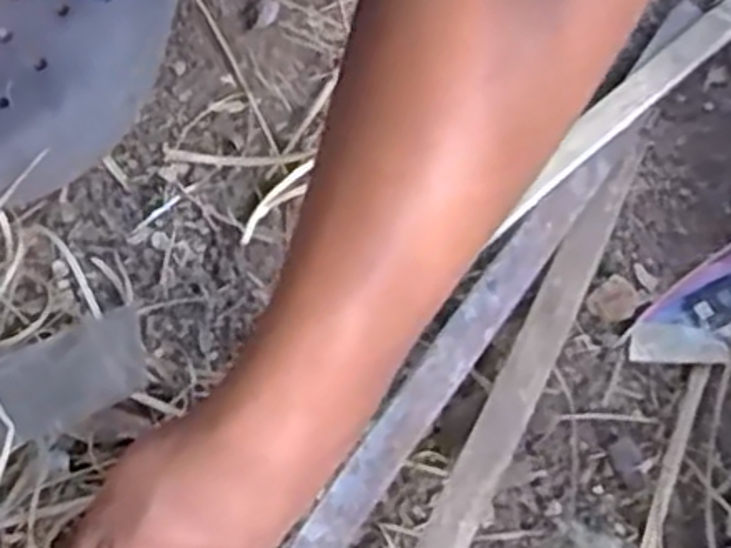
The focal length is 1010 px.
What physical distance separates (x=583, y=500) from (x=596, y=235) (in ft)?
0.381

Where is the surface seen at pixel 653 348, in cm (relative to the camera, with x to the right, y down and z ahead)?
(12.6, 3.4, 45.7)

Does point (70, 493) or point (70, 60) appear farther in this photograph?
point (70, 60)

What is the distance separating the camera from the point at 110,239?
482 millimetres

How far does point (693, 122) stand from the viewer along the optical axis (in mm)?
512

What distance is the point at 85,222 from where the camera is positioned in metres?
0.483

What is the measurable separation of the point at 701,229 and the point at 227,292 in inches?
8.73

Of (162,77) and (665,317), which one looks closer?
(665,317)

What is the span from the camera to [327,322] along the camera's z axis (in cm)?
29.3

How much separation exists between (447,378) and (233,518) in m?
0.122

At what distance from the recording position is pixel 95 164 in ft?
1.618

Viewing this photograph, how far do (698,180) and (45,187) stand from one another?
309 mm

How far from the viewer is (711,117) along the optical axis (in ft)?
1.685

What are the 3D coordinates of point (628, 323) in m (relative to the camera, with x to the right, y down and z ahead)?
(0.117, 0.023, 0.465)

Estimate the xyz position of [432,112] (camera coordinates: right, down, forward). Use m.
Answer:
(0.017, -0.042, 0.273)

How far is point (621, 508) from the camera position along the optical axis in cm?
42.9

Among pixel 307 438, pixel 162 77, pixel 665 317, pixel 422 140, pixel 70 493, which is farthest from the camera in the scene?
pixel 162 77

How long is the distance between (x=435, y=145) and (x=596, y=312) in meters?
0.214

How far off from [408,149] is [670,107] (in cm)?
28.0

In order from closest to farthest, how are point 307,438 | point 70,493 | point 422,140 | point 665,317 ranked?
1. point 422,140
2. point 307,438
3. point 70,493
4. point 665,317

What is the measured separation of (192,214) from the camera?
49.0cm

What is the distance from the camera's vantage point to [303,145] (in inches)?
19.77
